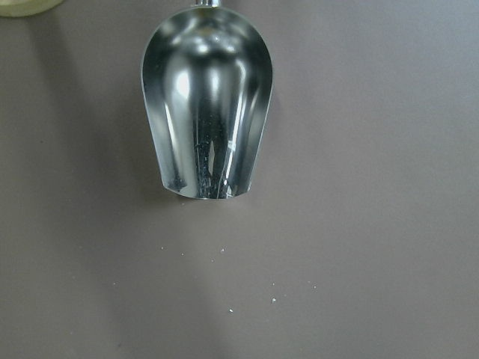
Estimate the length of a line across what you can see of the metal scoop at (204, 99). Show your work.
Physical size ~ 9.4 cm
Opposite edges: (144, 99), (269, 99)
Apparent size = 269 - 144 = 125 px
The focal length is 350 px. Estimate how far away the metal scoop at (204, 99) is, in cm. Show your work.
Depth = focal length * physical size / apparent size = 350 * 9.4 / 125 = 26.3 cm
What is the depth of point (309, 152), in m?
0.30
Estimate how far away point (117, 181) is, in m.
0.30
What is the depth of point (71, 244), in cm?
30.6
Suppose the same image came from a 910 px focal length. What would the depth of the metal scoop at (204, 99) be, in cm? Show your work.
Depth = focal length * physical size / apparent size = 910 * 9.4 / 125 = 68.4 cm
